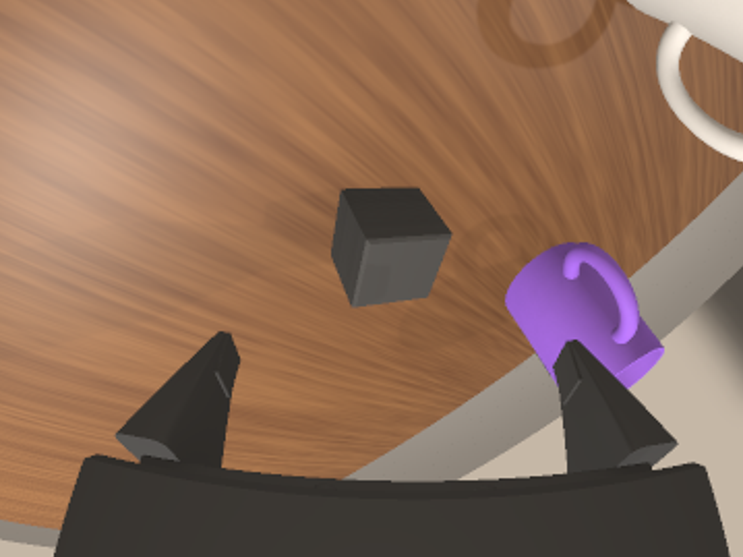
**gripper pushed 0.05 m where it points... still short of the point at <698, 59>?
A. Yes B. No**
A

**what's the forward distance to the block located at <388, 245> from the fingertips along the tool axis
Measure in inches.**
1.1 in.

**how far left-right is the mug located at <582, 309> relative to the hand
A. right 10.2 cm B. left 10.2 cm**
A

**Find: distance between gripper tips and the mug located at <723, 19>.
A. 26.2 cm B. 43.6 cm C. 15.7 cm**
C

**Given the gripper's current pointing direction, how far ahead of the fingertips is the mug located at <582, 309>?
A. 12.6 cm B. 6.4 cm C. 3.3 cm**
B

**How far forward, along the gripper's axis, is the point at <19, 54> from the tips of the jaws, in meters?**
0.017 m.

